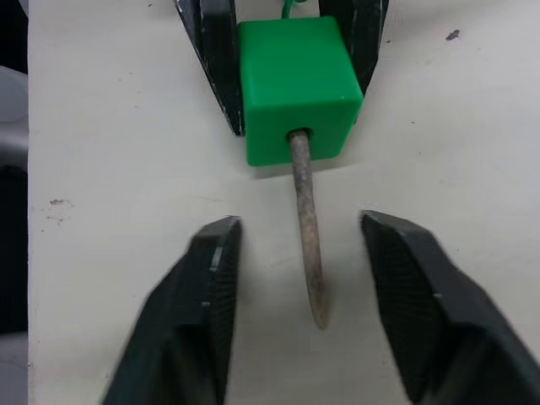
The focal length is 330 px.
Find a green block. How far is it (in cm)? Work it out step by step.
Position in the image: (297, 72)
Edges: (243, 94), (358, 85)
Span in the image = sqrt((358 - 243)^2 + (94 - 85)^2) = 115 px
True span: about 3.0 cm
Distance = focal length * true span / span in the image = 330 * 3.0 / 115 = 8.6 cm
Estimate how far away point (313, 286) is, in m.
0.091
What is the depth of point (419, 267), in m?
0.065
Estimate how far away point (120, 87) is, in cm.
12.0
